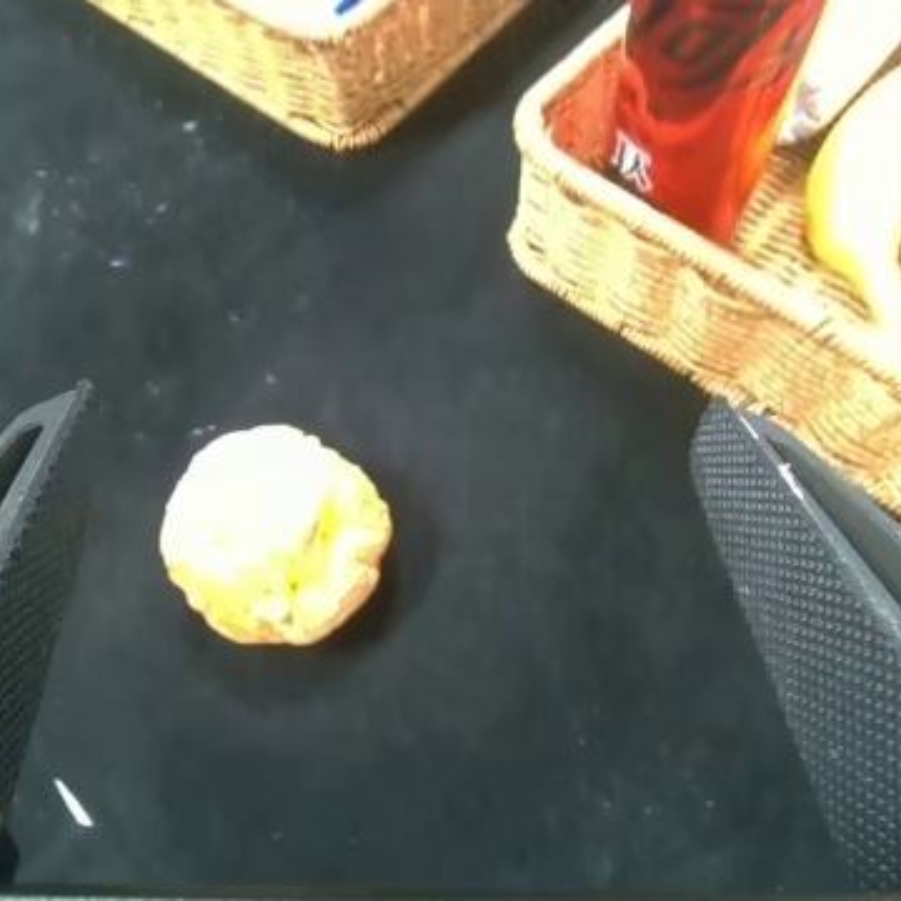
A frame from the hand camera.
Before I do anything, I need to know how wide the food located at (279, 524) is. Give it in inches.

Approximately 3.0 in.

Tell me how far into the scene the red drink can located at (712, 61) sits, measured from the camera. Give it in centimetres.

It's 23.7 cm away.

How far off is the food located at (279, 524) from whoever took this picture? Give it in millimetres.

It's roughly 269 mm from the lens.

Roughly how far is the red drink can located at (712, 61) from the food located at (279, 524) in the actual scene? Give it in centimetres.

Estimated: 19.2 cm.

